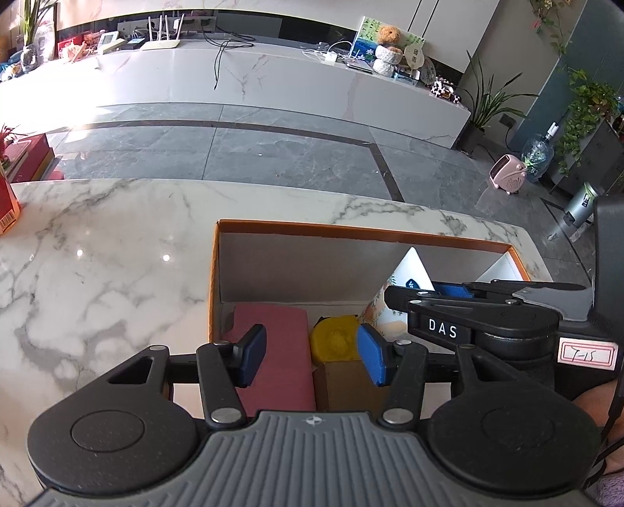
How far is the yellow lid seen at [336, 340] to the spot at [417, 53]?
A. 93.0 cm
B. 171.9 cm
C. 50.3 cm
B.
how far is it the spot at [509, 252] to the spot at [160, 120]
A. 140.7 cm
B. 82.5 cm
A.
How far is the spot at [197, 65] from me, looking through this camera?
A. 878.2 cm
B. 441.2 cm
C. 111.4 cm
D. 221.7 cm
C.
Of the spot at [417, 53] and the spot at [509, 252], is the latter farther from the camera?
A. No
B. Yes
A.
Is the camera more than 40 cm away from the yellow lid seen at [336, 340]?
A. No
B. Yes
A.
